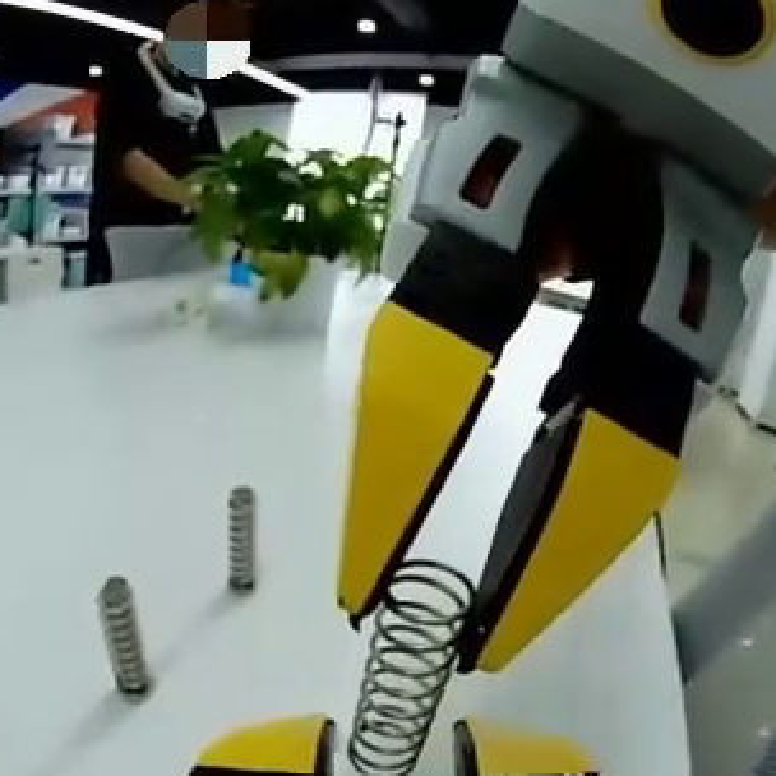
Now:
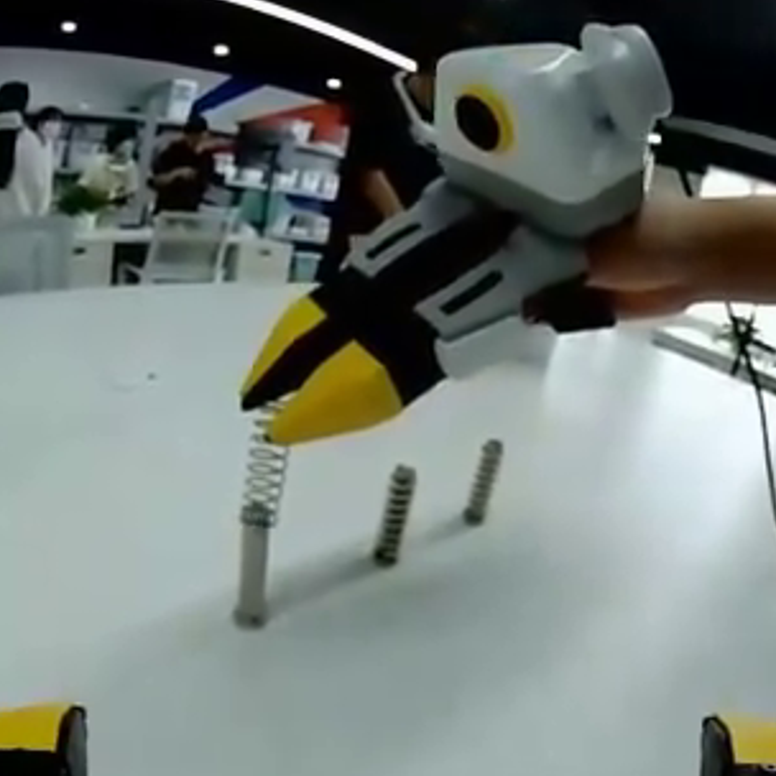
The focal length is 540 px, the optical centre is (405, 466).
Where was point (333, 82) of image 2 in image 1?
[94, 70]
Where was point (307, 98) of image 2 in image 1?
[68, 90]
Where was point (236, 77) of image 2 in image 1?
out of view
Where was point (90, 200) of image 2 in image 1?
out of view
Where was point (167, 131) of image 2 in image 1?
out of view
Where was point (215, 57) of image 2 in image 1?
out of view
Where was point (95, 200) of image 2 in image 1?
out of view
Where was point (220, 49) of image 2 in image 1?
out of view
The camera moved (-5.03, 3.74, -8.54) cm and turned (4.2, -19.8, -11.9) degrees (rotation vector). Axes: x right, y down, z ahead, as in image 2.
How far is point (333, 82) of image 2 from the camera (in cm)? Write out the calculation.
Same point in image 1: (94, 70)
Lens distortion: too large to triangulate
Depth ≈ 445.0 cm
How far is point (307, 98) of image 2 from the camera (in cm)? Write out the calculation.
Same point in image 1: (68, 90)
Lens distortion: too large to triangulate
Depth ≈ 444.1 cm
